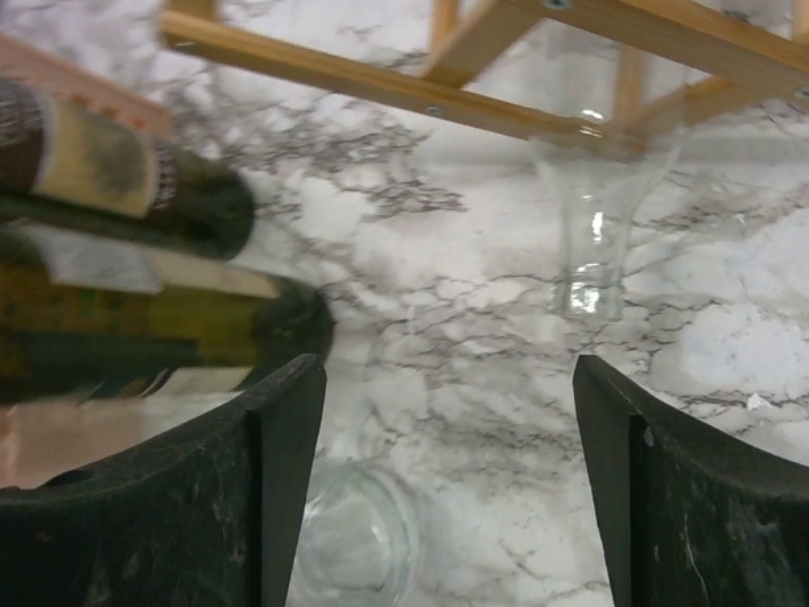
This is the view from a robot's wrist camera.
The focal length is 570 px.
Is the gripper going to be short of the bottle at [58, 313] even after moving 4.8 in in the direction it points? No.
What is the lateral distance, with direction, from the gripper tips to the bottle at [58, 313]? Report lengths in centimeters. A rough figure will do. Left by 15 cm.
